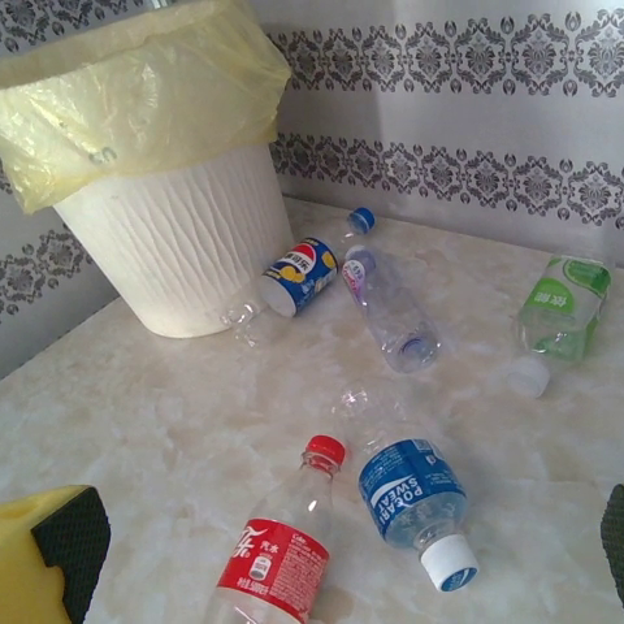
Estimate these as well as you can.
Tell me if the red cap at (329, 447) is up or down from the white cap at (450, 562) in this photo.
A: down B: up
B: up
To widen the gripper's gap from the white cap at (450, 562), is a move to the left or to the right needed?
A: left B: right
A: left
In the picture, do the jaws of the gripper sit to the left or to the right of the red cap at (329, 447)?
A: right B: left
A: right
